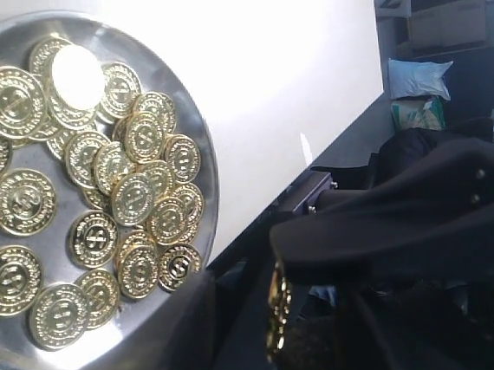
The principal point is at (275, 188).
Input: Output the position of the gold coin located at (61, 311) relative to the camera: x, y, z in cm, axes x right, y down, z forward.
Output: (-11.6, 6.6, 23.3)
